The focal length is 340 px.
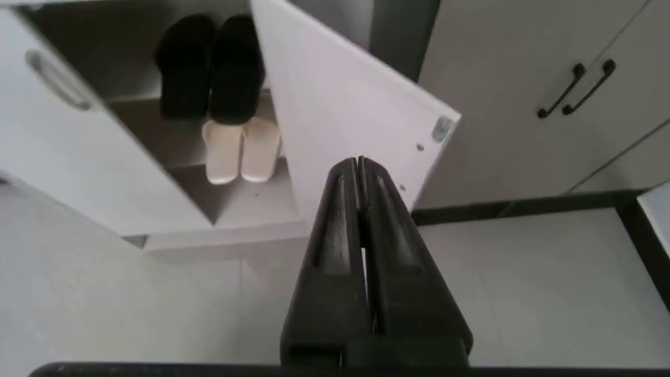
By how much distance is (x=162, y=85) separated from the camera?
564mm

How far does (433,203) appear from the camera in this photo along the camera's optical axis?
1.008 m

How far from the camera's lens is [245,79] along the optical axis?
0.577 meters

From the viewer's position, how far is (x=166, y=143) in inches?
30.39

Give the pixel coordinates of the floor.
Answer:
(544, 283)

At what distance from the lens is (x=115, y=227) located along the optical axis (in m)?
0.934

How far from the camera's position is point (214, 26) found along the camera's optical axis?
608 mm

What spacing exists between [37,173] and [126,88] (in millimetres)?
274

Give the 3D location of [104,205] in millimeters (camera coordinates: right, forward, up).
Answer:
(-557, 830, -45)

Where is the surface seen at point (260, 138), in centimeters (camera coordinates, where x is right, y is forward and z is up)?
(-16.9, 80.1, 11.4)

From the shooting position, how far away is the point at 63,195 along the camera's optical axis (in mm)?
762

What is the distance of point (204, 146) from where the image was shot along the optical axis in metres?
0.804
